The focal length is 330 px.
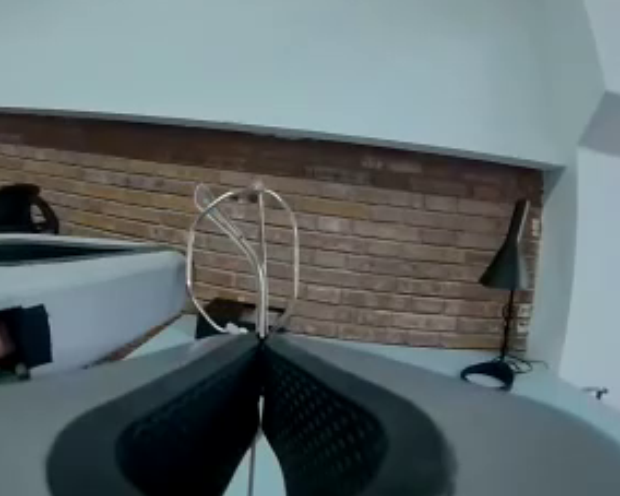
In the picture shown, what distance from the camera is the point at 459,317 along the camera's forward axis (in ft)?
3.743

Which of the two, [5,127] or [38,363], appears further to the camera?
[5,127]

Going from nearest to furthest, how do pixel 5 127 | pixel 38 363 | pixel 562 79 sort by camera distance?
pixel 38 363, pixel 562 79, pixel 5 127

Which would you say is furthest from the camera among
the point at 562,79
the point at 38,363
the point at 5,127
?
the point at 5,127

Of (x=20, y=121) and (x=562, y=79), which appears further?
(x=20, y=121)

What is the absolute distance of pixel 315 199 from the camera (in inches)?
43.50

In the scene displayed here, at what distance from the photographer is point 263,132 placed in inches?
40.60

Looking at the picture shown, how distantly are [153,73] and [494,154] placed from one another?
46.06 inches

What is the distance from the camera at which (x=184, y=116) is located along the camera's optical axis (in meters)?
0.950

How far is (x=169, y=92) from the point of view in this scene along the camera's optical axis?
942 millimetres

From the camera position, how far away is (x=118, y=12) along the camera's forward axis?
0.912 meters

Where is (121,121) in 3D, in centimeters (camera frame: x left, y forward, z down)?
(72.3, 107.0, -46.6)

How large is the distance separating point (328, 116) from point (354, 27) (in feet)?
1.109

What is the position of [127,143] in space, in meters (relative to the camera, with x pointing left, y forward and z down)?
(0.685, 1.078, -0.377)

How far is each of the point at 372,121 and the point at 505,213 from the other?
0.601 m

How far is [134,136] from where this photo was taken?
3.531 feet

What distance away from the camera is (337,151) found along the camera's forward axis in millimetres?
1094

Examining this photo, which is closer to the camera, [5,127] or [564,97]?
[564,97]

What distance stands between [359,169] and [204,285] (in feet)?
2.188

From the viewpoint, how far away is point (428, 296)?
113.3 centimetres

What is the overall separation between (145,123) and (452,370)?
4.389 ft

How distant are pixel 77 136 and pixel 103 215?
35.2 cm

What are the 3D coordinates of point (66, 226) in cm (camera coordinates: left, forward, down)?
(95.1, 109.8, -5.2)
